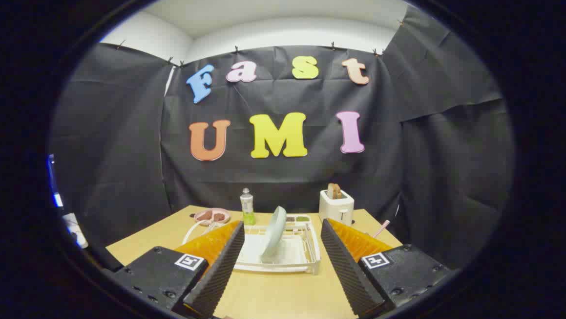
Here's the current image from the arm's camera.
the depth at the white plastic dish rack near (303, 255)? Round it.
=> 44 centimeters
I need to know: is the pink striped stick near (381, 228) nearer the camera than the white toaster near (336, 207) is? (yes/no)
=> Yes
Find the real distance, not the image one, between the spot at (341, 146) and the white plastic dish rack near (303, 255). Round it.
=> 76 centimeters
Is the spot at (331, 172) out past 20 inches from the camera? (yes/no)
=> Yes
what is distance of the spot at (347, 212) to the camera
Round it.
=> 59 centimeters
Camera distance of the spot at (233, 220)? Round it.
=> 74 centimeters
